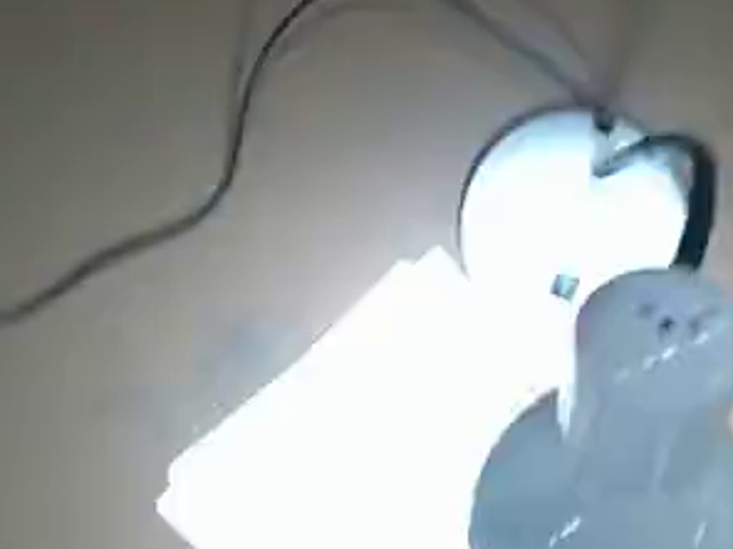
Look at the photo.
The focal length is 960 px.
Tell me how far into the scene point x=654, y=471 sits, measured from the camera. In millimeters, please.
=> Roughly 289mm
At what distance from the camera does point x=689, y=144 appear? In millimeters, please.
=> Roughly 588mm
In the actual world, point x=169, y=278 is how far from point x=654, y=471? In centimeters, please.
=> Roughly 37.5cm
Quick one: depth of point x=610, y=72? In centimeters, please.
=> Roughly 59.6cm
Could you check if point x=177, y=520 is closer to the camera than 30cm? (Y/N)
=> N
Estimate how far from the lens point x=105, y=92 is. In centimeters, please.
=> Roughly 60.0cm
